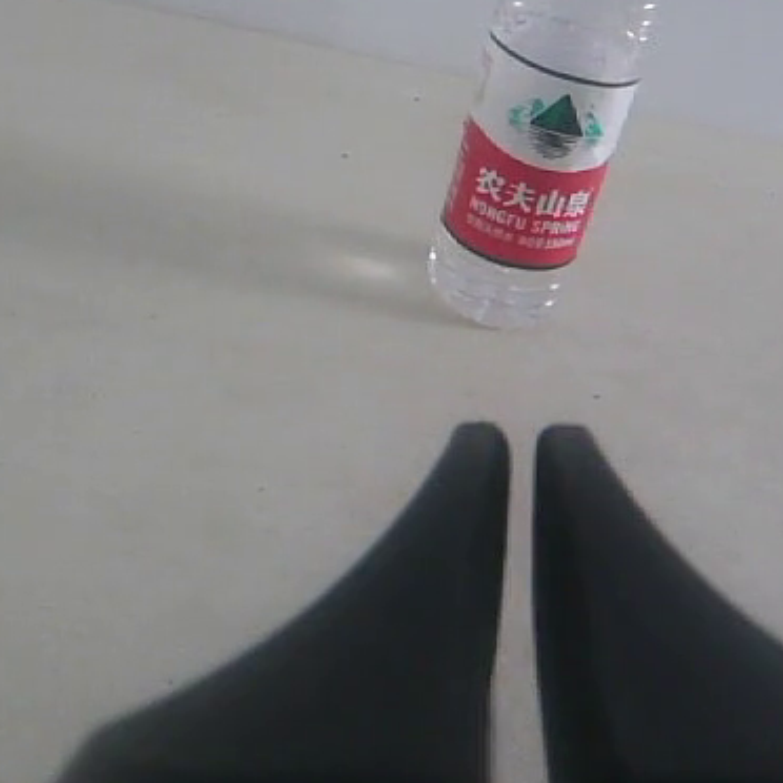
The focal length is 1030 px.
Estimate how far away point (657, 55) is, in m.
0.70
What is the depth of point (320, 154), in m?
0.55
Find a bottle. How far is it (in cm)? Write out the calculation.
Pixel: (573, 22)
Opposite edges: (490, 34), (638, 77)
Apparent size = sqrt((638 - 490)^2 + (77 - 34)^2) = 154 px
Physical size ≈ 6.1 cm
Distance = focal length * physical size / apparent size = 1030 * 6.1 / 154 = 40.8 cm
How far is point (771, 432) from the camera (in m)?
0.46
